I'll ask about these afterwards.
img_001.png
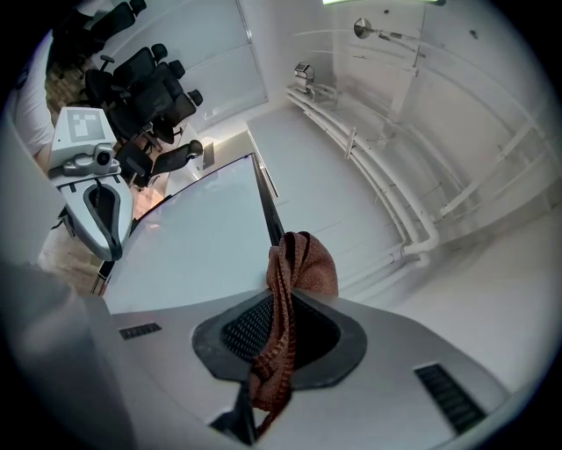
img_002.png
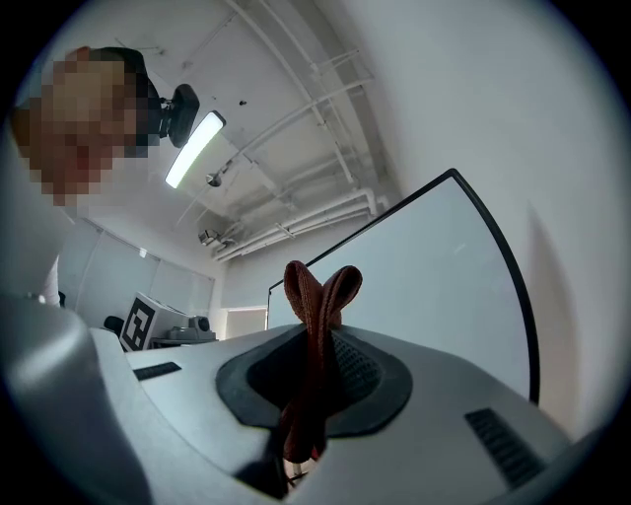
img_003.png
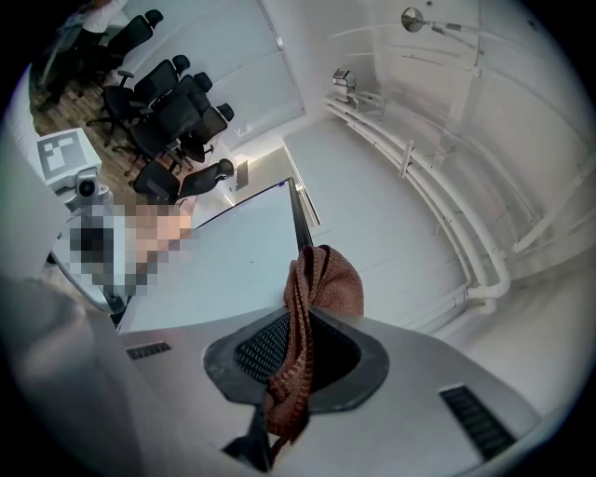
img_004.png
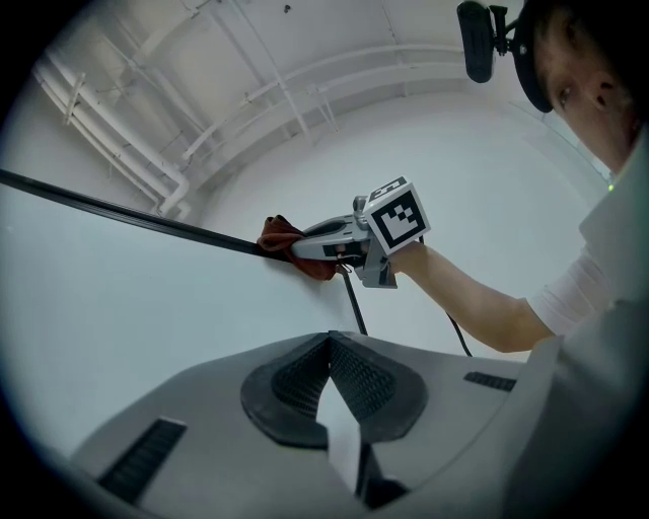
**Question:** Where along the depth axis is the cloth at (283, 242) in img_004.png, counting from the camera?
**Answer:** 231 millimeters

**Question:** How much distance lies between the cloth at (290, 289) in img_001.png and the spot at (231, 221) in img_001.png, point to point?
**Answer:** 190 millimeters

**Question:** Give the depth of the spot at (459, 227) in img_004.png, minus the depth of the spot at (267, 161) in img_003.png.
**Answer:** -2009 millimeters

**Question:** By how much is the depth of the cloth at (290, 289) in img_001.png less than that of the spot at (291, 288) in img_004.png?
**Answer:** 138 millimeters

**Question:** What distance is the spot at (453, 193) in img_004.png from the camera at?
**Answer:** 554 millimeters

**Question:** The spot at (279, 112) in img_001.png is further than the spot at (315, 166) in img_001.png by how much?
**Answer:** 690 millimeters

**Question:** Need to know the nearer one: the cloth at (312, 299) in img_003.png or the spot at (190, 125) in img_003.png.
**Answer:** the cloth at (312, 299) in img_003.png

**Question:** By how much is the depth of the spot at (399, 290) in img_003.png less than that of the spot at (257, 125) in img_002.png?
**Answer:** 630 millimeters

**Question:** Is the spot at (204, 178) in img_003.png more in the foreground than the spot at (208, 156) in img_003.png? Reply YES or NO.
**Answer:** YES

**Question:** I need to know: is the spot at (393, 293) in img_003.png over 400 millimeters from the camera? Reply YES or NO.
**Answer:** YES

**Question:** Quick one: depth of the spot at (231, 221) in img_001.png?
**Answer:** 245 millimeters

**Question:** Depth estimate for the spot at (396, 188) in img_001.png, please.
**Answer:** 1103 millimeters

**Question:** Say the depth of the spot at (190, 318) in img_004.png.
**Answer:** 120 millimeters

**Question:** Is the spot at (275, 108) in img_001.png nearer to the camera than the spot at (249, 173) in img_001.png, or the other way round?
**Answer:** the spot at (249, 173) in img_001.png

